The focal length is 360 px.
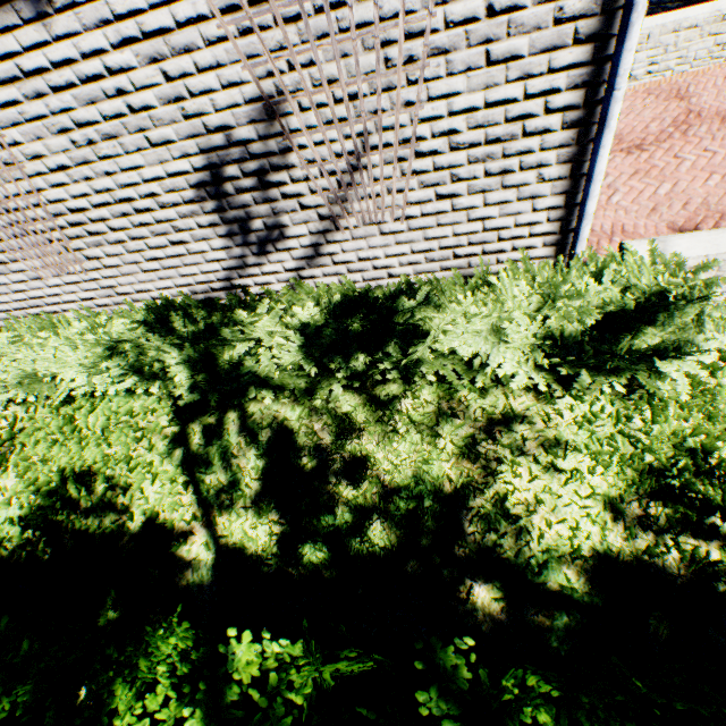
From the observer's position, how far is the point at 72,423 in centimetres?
425

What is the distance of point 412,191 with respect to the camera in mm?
2979

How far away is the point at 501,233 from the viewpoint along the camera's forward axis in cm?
318

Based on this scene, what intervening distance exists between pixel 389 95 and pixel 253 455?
3.13 meters

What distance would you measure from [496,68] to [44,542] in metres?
5.81

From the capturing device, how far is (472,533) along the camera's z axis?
9.69 feet

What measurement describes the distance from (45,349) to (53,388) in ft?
1.53

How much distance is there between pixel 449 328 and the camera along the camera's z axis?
3057mm

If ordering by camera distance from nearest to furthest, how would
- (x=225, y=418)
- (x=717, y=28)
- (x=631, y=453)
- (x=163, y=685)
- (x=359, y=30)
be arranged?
(x=163, y=685) < (x=359, y=30) < (x=631, y=453) < (x=225, y=418) < (x=717, y=28)

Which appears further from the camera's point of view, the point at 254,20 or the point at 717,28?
the point at 717,28

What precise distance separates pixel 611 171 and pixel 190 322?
5.95 metres

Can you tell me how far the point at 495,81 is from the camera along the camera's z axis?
94.6 inches

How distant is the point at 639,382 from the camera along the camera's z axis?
3121mm

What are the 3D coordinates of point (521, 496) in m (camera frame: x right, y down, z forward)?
(1.32, 1.11, 3.02)

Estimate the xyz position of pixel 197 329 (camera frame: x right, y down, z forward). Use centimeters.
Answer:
(-160, -32, 351)

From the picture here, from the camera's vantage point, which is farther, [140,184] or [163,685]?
[140,184]

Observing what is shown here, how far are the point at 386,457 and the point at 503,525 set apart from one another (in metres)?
1.10

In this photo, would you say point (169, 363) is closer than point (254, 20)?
No

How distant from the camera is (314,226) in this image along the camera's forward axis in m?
3.28

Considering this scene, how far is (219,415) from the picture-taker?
396 centimetres

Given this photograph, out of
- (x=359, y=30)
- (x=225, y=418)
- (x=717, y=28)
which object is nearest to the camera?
(x=359, y=30)

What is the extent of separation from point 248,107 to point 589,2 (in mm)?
2215

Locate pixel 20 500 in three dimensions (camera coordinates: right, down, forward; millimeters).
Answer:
(-3890, 1568, 4129)
